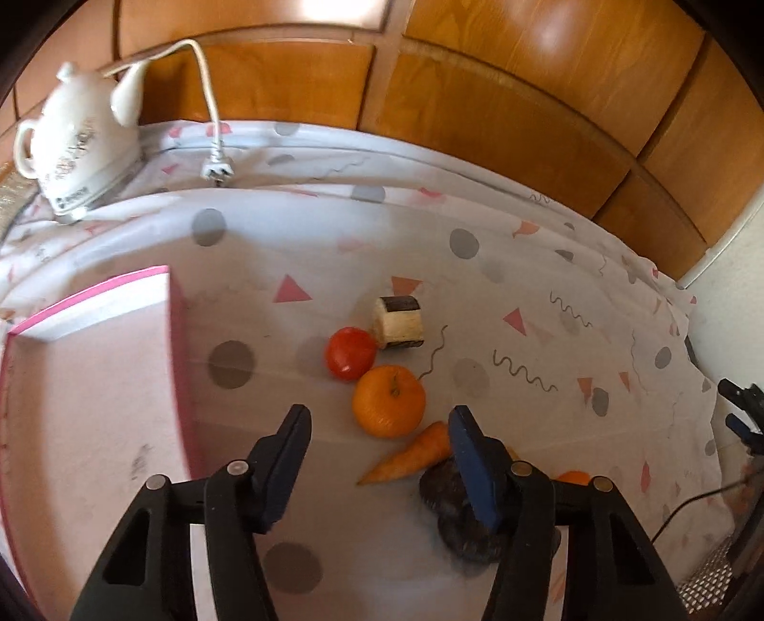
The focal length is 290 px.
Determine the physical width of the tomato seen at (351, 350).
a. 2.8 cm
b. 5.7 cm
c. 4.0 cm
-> a
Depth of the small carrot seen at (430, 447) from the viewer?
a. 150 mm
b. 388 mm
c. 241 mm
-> a
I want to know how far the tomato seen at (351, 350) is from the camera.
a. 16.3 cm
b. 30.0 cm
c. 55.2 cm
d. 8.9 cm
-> a
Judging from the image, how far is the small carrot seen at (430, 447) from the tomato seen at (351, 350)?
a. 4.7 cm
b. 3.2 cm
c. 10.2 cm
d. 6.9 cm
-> d
